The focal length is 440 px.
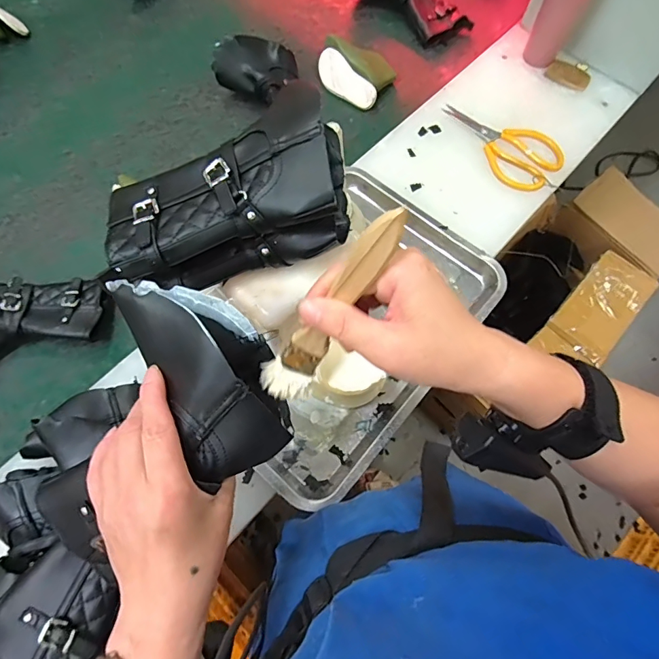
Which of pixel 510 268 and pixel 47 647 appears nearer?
pixel 47 647

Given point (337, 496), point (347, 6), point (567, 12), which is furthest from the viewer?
point (347, 6)

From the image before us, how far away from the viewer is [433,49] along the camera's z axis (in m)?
0.81

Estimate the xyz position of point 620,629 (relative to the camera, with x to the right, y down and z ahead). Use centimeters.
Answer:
(11.0, 11.3, 16.6)

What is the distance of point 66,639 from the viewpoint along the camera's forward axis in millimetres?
350

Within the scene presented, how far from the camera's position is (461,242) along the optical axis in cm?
58.5

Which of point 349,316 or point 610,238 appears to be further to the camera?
point 610,238

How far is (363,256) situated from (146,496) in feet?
0.58

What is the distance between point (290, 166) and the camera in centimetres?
32.1

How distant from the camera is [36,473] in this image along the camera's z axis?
46.7 cm

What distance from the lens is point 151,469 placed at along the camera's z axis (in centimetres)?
25.0

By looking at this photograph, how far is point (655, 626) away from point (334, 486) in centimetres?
34.4

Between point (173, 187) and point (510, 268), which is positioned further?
point (510, 268)

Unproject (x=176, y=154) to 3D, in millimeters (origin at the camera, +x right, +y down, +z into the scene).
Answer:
(-248, -283, 712)

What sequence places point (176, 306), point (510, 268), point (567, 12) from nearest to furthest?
point (176, 306) < point (567, 12) < point (510, 268)

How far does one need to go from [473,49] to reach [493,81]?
0.15 metres

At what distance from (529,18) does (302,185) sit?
706 millimetres

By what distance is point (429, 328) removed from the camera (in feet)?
0.73

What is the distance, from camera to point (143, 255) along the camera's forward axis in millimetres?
325

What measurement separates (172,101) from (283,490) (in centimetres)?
66.2

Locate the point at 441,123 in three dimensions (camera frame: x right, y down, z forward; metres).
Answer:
(0.172, -0.318, 0.677)

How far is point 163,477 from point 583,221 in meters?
1.29

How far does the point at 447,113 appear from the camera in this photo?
2.240 feet
